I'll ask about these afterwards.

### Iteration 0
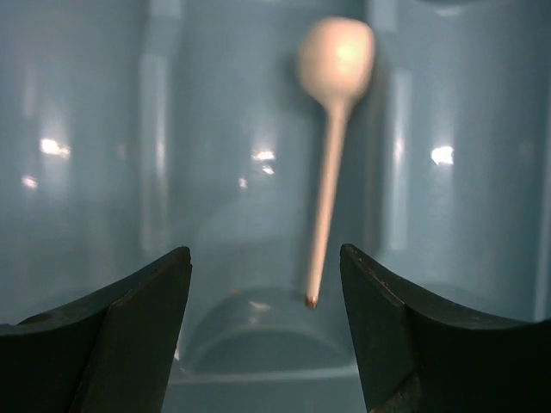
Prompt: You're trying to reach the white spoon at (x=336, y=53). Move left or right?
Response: right


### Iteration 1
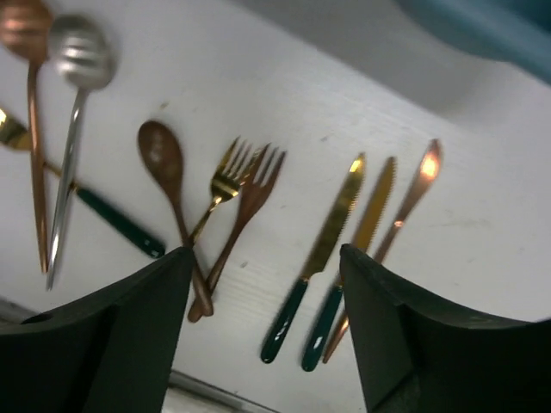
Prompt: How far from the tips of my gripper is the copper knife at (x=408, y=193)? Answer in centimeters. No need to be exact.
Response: 18

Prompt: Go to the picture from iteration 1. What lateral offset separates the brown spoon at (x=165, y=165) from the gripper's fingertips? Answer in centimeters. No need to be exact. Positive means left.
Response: 8

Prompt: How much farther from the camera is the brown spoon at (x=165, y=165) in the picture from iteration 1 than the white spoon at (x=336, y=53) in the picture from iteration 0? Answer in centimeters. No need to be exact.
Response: 8

